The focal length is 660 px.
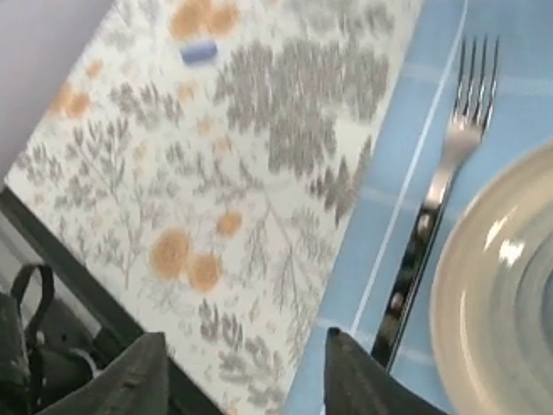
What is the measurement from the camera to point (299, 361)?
391 millimetres

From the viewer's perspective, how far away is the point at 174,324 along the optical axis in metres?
0.465

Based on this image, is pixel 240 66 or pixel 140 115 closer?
pixel 240 66

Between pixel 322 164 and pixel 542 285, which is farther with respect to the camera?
pixel 322 164

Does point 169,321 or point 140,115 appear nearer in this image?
point 169,321

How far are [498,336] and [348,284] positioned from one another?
0.312 feet

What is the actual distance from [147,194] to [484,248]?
0.282 m

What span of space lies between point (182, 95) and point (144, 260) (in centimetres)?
14.2

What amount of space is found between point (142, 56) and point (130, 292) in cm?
22.4

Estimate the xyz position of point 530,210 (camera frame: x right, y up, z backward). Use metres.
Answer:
(0.130, -0.002, -0.345)

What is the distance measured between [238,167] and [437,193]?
0.161 meters

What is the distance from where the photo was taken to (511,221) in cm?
34.7

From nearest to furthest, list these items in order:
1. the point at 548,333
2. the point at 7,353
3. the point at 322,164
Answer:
the point at 548,333 → the point at 7,353 → the point at 322,164

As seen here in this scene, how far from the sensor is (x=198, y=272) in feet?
1.545

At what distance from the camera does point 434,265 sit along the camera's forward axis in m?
0.369

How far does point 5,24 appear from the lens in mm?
639

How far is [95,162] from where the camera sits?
1.918 feet

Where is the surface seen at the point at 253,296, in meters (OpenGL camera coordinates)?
(-0.015, -0.059, -0.437)

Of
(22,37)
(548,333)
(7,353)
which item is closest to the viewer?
(548,333)

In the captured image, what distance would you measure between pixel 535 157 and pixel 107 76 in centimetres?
41.4

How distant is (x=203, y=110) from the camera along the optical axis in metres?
0.530

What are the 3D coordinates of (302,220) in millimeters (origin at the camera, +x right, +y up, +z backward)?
(17, -9, -438)

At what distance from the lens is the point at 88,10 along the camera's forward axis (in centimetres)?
68.5
